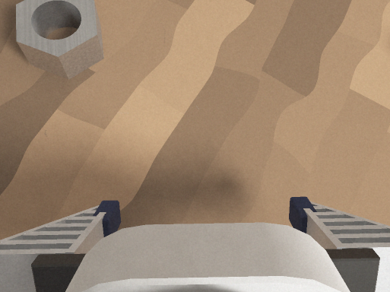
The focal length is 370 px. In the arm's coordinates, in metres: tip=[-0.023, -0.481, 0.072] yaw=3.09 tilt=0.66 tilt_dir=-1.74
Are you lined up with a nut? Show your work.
Nut: pixel (54, 17)
Going straight down, the gripper lands at: (200, 221)
Offset right in the image: about -0.078 m
Offset up in the image: about 0.109 m
Image right, in the arm's axes = (cos(yaw), sin(yaw)) = (cos(3.09), sin(3.09)) = (-0.999, 0.052)
Image up, in the arm's axes = (-sin(yaw), cos(yaw)) = (-0.052, -0.999)
Move = offset right * image right + offset up * image up = -0.078 * (-0.999, 0.052) + 0.109 * (-0.052, -0.999) = (0.072, -0.113) m
Target = tip + move = (-0.023, -0.481) + (0.072, -0.113) = (0.049, -0.594) m
Length of the move = sqrt(0.072^2 + (-0.113)^2) = 0.134 m
Lined up (within 0.02 m)? 0.134 >= 0.02, so no
